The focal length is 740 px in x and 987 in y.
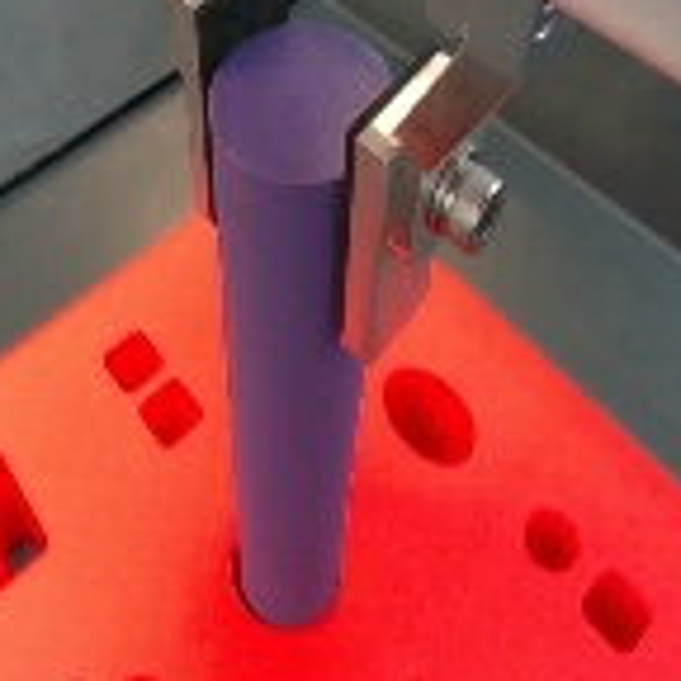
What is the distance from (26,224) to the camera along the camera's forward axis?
377 mm

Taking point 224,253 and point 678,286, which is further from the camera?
point 678,286

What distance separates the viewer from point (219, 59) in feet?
0.445

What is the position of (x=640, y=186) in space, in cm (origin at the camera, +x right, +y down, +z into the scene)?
(15.2, -5.8, 39.6)

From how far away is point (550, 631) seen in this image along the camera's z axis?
23.0 centimetres

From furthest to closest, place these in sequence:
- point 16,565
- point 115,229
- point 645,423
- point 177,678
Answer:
point 115,229, point 645,423, point 16,565, point 177,678

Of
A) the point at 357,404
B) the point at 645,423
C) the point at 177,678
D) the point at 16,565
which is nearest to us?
the point at 357,404

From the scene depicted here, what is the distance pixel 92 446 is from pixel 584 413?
176mm

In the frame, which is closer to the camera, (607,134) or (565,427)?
(565,427)

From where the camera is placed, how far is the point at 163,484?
0.248 m

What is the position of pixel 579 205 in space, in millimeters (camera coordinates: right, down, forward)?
(125, -53, 409)

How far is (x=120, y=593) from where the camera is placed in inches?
8.89

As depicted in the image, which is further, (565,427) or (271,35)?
(565,427)

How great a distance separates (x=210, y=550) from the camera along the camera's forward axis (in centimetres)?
23.6

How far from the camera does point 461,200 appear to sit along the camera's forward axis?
0.118 m

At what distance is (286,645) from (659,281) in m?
0.254

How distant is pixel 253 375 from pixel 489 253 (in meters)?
0.252

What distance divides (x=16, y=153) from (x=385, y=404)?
0.242 metres

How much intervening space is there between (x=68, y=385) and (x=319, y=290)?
16.1cm

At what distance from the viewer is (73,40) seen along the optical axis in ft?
1.357

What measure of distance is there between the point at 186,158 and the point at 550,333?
20.5 centimetres

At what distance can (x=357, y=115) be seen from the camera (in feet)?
0.393

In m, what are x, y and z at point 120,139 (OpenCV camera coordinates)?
(-0.126, -0.086, 0.416)
